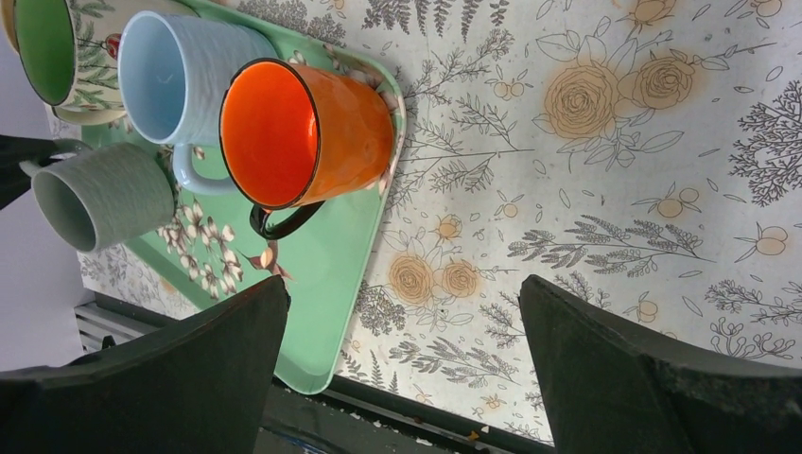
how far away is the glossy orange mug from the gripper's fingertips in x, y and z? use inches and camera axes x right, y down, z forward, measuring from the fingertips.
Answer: (-3.3, -4.3, 5.0)
